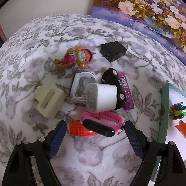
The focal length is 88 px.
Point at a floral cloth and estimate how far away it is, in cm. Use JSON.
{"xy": [92, 151], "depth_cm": 13.2}
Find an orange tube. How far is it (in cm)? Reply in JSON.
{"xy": [79, 128], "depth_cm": 12.5}
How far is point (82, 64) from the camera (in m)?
0.168
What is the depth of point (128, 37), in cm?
23.4
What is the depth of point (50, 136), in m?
0.074
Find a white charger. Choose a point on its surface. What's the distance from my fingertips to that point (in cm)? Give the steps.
Where the fingertips would meet: at (94, 121), depth ~ 13.1 cm
White charger: at (102, 98), depth ~ 11.9 cm
Ahead = object depth - fingertip depth = 11.9 - 13.1 = -1.2 cm
Right of the fingertips ~ 1.1 cm
Down from the fingertips ~ -3.5 cm
Straight-line distance = sqrt(ahead**2 + right**2 + down**2) = sqrt((-1.2)**2 + 1.1**2 + (-3.5)**2) = 3.9 cm
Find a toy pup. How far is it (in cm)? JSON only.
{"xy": [74, 58], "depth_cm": 15.0}
